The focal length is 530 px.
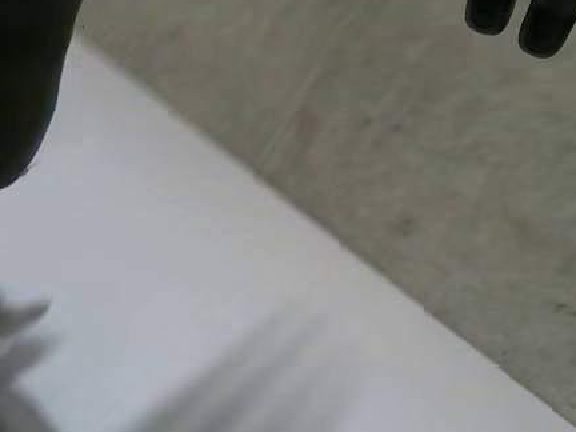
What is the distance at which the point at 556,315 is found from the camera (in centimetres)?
59.4

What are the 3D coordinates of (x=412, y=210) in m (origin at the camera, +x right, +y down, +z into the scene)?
(0.155, -0.008, 0.644)

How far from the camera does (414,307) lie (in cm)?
64.7

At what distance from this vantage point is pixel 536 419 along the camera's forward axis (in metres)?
0.579

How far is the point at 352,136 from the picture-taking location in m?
0.660

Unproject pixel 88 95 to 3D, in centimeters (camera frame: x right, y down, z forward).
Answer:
(-24.6, -15.0, 66.2)

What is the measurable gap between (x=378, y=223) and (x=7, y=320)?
17.18 inches

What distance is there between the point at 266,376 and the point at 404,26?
1.395ft

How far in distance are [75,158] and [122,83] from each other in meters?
0.267

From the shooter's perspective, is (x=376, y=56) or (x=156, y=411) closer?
(x=156, y=411)

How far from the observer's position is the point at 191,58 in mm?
740

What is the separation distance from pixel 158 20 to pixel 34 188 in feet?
1.289

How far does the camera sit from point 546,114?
555mm

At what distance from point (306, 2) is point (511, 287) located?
1.424 ft

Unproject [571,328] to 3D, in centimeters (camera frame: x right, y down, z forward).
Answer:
(32.7, 13.1, 59.0)

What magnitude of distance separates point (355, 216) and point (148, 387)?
38.4 centimetres

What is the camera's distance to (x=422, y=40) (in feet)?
1.962

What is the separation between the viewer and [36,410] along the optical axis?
308 mm

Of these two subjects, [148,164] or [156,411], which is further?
[148,164]

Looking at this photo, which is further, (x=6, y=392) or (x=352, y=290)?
(x=352, y=290)

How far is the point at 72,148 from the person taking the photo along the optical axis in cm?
54.2
